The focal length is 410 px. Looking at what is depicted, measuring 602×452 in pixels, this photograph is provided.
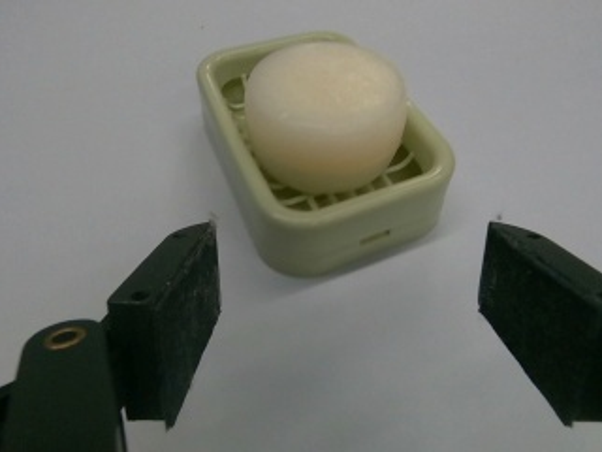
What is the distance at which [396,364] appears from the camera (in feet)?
0.476

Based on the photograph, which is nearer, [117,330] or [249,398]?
[117,330]

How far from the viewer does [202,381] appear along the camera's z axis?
5.59 inches

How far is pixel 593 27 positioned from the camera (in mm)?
287

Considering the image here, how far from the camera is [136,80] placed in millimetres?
247

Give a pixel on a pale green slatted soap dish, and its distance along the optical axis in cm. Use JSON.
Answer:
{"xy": [350, 230], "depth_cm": 15.3}

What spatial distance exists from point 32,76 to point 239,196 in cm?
17.5

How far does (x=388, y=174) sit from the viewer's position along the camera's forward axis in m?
0.177

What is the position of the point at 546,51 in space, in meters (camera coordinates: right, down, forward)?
(0.163, -0.116, 0.267)

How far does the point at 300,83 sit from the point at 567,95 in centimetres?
18.0

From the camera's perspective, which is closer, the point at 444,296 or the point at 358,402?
the point at 358,402

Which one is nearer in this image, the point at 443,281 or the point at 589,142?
the point at 443,281

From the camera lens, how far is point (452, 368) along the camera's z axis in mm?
144

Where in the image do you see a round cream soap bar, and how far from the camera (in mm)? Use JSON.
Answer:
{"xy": [326, 112], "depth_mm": 152}

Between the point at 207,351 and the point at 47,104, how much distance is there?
7.08 inches

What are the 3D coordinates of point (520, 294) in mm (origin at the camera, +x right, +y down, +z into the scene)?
(46, 15, 85)

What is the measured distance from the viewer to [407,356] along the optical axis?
5.78 inches

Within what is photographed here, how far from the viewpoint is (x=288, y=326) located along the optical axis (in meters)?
0.154

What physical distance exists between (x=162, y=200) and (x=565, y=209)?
18.7 cm
